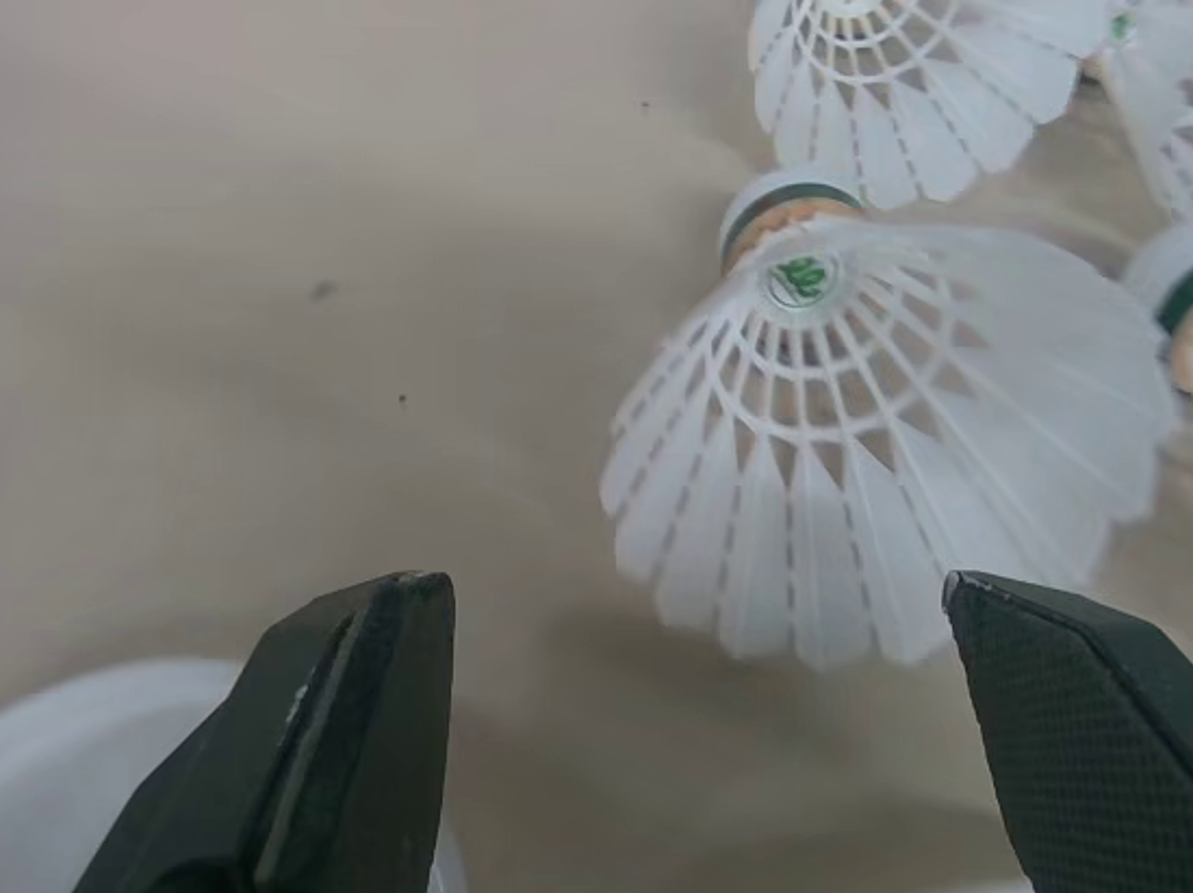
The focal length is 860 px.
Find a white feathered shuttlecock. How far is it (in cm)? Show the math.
Position in the image: (912, 96)
Opposite edges: (755, 104), (1066, 104)
Apparent span = 1066 - 755 = 311 px
Actual span: about 6.2 cm
Distance from the camera = focal length * actual span / apparent span = 860 * 6.2 / 311 = 17.1 cm
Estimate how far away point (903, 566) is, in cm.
12.5
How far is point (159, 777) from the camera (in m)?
0.06
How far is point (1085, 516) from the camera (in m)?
0.12
